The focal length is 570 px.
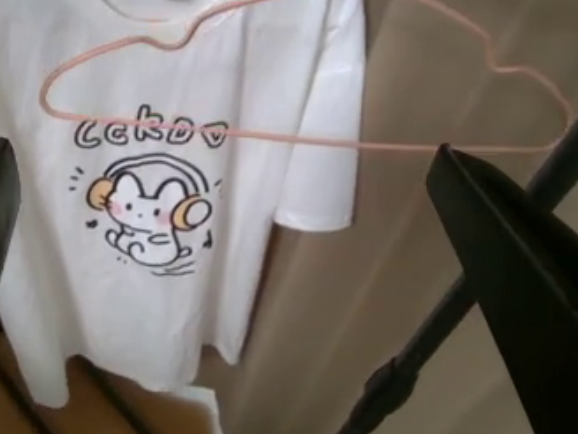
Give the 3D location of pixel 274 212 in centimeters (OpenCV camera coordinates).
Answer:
(-2.0, -0.6, 73.1)

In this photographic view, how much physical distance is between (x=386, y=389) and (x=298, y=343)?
469mm

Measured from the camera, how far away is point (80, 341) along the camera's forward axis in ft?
3.052

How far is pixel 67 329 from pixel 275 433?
0.551 meters

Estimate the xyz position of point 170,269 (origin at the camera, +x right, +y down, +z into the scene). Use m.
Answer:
(-0.157, 0.069, 0.752)

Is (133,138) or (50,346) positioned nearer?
(133,138)

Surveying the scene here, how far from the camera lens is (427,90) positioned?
64.3cm

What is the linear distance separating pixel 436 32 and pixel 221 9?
216 millimetres

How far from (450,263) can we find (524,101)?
0.657ft

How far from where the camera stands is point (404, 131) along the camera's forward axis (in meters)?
0.680

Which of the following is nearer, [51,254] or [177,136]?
[177,136]

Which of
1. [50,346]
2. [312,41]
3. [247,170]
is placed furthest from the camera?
[50,346]

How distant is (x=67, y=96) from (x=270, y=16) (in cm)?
22.8

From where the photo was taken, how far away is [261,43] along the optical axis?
569mm

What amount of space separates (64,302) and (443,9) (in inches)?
25.35

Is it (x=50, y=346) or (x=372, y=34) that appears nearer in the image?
(x=372, y=34)

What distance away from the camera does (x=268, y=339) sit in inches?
37.84

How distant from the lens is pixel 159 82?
1.898ft

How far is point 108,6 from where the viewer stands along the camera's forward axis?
513 mm

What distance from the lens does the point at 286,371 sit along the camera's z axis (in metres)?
1.053

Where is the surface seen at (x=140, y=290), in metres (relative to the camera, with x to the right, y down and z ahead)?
(-0.207, 0.102, 0.788)

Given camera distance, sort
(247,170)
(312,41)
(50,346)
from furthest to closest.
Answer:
(50,346) > (247,170) > (312,41)

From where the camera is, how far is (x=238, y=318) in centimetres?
88.1
